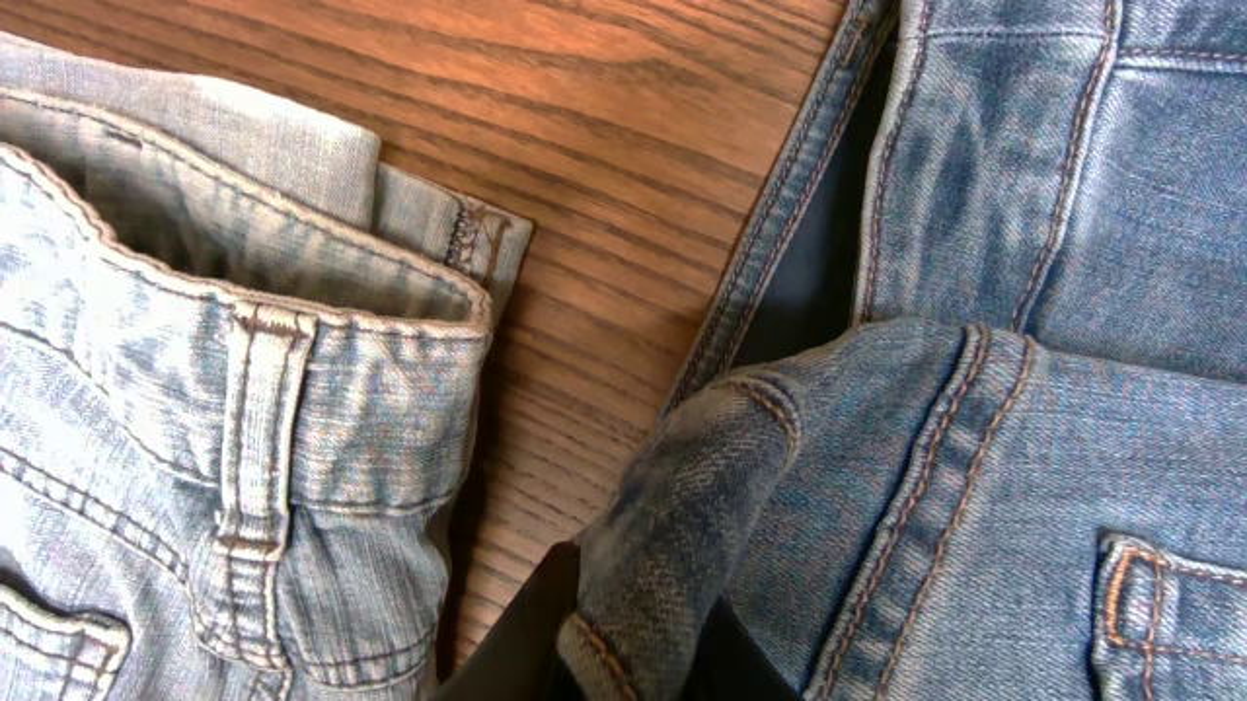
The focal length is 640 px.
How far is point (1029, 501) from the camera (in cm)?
12.7
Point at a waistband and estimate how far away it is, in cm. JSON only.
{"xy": [145, 324], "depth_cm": 10.6}
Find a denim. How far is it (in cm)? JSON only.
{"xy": [244, 347], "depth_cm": 10.5}
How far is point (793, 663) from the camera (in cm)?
13.0
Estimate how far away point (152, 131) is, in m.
0.143
